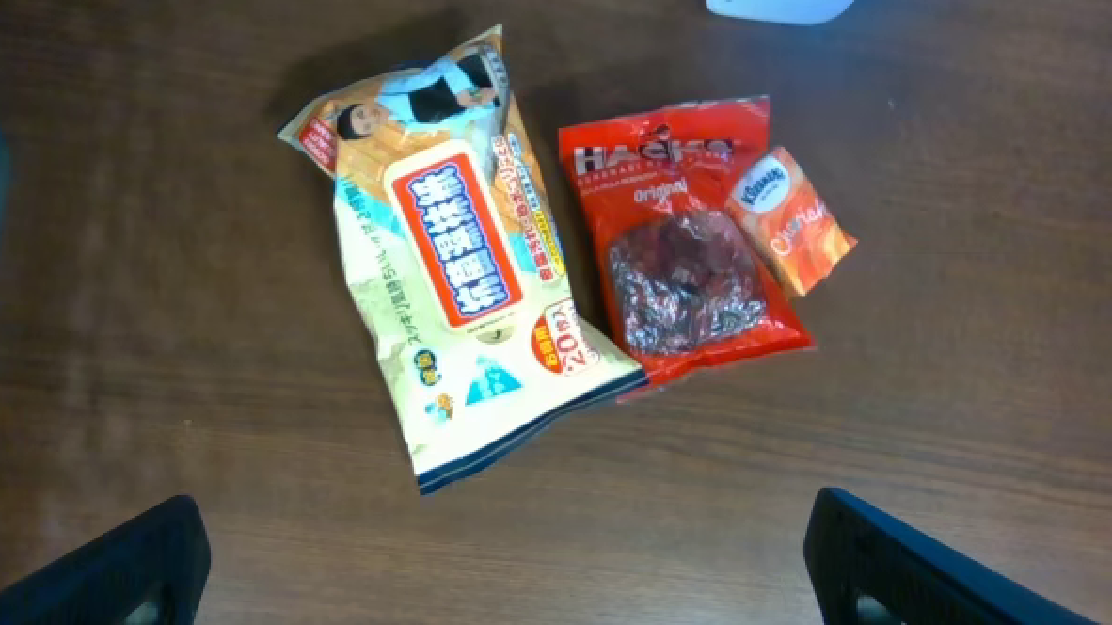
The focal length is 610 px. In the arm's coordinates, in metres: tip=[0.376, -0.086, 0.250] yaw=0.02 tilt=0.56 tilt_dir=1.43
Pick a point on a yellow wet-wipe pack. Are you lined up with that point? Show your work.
Yellow wet-wipe pack: at (495, 358)
Where the gripper would land: (466, 413)
Error right in the image ≈ 0.015 m
Error up in the image ≈ 0.030 m
Image right, in the arm's axes = (cos(yaw), sin(yaw)) = (cos(0.02), sin(0.02)) = (1.000, 0.020)
Image up, in the arm's axes = (-sin(yaw), cos(yaw)) = (-0.020, 1.000)
Move = error right * image right + error up * image up = 0.015 * (1.000, 0.020) + 0.030 * (-0.020, 1.000) = (0.014, 0.030) m
New position = tip + move = (0.376, -0.086) + (0.014, 0.030) = (0.390, -0.056) m
Length of the move = sqrt(0.014^2 + 0.030^2) = 0.033 m
Lined up (within 0.02 m)? 0.033 >= 0.02, so no
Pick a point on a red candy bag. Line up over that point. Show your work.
Red candy bag: at (700, 309)
Where the gripper would land: (466, 413)
Error right in the image ≈ 0.123 m
Error up in the image ≈ 0.057 m
Image right, in the arm's axes = (cos(yaw), sin(yaw)) = (cos(0.02), sin(0.02)) = (1.000, 0.020)
Image up, in the arm's axes = (-sin(yaw), cos(yaw)) = (-0.020, 1.000)
Move = error right * image right + error up * image up = 0.123 * (1.000, 0.020) + 0.057 * (-0.020, 1.000) = (0.122, 0.059) m
New position = tip + move = (0.376, -0.086) + (0.122, 0.059) = (0.498, -0.027) m
Length of the move = sqrt(0.122^2 + 0.059^2) = 0.136 m
Lined up to begin with (within 0.02 m)? 0.136 >= 0.02, so no
